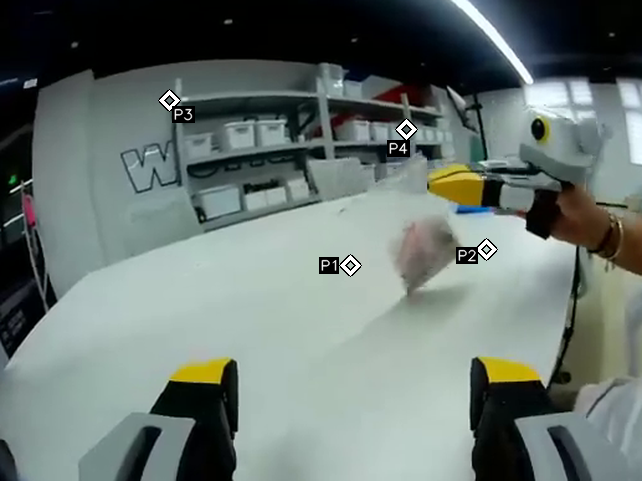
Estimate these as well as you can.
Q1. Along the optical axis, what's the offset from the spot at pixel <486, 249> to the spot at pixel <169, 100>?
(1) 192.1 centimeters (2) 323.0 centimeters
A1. 1

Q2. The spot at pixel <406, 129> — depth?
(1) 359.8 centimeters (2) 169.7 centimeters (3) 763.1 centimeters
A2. 1

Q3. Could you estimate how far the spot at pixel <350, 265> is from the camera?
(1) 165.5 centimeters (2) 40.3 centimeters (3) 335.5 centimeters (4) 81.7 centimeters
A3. 2

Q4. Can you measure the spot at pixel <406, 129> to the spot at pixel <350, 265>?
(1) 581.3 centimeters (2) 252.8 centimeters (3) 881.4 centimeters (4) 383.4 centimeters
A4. 4

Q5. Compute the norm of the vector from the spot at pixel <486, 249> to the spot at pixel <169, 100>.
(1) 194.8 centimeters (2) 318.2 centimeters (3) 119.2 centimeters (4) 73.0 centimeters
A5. 2

